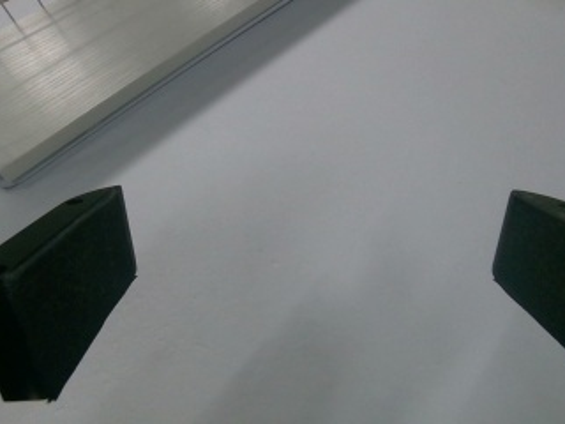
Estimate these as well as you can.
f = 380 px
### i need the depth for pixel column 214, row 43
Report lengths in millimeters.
~262 mm

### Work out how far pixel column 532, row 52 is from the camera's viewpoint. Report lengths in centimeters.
~23.4 cm

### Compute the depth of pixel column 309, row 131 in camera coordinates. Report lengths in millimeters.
~214 mm

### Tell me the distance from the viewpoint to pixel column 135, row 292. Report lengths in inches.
~6.6 in

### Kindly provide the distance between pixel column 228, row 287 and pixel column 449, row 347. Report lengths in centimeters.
~9.0 cm

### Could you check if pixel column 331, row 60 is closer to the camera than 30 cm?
yes

